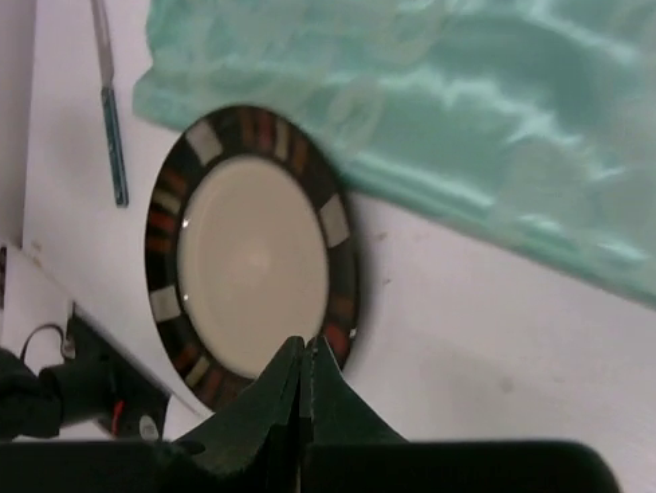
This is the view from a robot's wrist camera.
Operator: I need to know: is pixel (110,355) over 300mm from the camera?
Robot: yes
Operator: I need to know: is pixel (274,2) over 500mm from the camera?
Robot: no
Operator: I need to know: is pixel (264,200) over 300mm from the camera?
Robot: yes
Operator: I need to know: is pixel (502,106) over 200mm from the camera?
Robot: yes
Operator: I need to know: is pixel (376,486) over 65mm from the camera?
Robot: no
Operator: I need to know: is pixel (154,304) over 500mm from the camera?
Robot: no
